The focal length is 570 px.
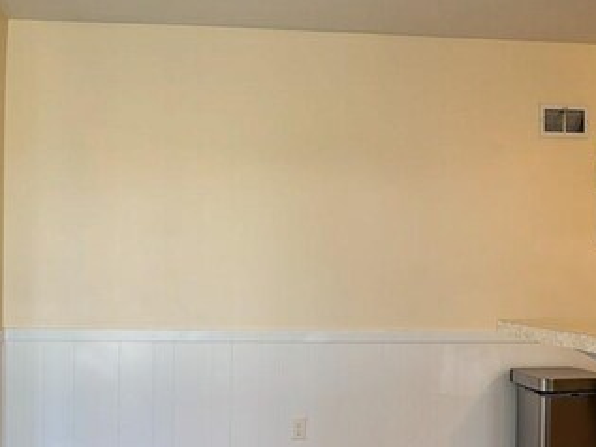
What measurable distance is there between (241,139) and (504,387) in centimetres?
205

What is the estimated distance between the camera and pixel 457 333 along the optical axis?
340 centimetres

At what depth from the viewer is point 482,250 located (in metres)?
3.49

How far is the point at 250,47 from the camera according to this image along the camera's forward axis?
3.24 meters

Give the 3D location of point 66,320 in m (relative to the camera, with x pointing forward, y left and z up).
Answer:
(2.89, 1.24, -0.52)

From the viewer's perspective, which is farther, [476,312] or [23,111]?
[476,312]

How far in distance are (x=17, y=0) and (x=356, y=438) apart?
9.55ft

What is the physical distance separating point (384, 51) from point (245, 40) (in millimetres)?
788

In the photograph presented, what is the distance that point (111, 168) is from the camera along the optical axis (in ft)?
9.85

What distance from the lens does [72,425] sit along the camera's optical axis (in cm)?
283

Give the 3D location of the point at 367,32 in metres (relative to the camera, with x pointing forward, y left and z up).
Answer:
(3.39, -0.36, 1.05)

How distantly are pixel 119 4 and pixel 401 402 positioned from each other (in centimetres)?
261

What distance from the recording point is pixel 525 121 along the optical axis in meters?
3.61

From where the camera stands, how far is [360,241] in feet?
10.9

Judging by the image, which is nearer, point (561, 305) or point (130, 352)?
point (130, 352)

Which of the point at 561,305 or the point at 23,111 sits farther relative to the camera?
the point at 561,305

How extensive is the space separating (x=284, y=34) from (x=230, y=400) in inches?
80.4

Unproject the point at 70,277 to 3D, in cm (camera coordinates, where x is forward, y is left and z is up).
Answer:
(291, 122, -29)

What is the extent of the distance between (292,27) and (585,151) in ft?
6.04

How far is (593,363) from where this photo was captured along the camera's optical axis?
3680mm

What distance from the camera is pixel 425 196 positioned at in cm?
344
